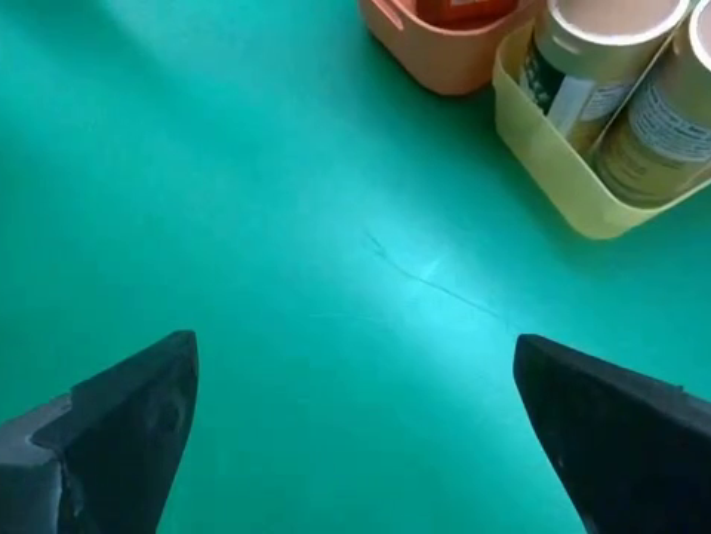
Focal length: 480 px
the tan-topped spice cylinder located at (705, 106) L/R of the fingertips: right
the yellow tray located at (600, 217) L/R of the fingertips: right
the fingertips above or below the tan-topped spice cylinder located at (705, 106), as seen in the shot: below
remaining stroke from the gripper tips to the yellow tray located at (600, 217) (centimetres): 15.7
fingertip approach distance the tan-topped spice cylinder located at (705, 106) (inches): 4.9
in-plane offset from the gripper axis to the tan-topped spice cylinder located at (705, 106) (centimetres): right 15.8 / up 4.9
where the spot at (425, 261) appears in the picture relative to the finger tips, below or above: above
